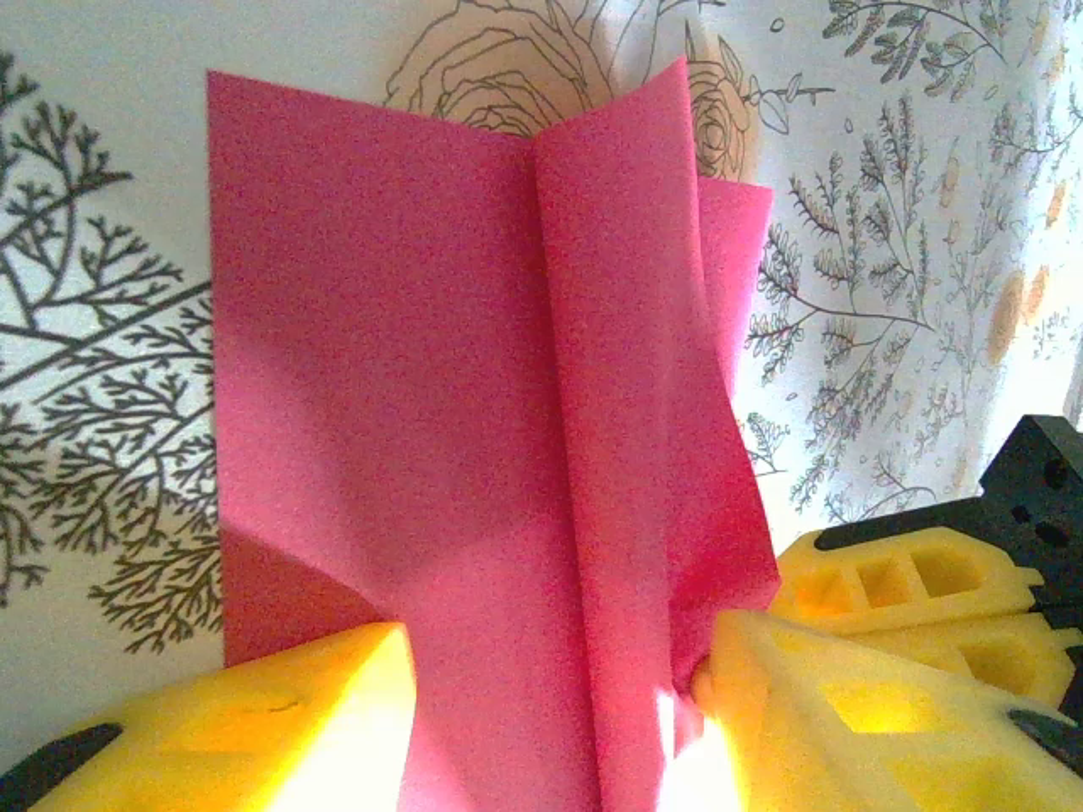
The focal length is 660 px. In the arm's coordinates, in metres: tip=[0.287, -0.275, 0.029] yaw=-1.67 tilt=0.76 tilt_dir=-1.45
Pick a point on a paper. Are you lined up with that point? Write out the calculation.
Paper: pixel (423, 406)
Spot straight below the gripper: (495, 605)
Offset right in the picture ≈ -0.011 m
Offset up in the picture ≈ 0.035 m
Picture right, in the arm's axes = (cos(yaw), sin(yaw)) = (cos(-1.67), sin(-1.67)) = (-0.099, -0.995)
Picture up, in the arm's axes = (-sin(yaw), cos(yaw)) = (0.995, -0.099)
Move = offset right × picture right + offset up × picture up = -0.011 × (-0.099, -0.995) + 0.035 × (0.995, -0.099) = (0.036, 0.007) m
Target = tip + move = (0.287, -0.275) + (0.036, 0.007) = (0.323, -0.268) m
Length of the move = √(0.036² + 0.007²) = 0.037 m
Lined up (within 0.02 m)? 0.037 ≥ 0.02, so no
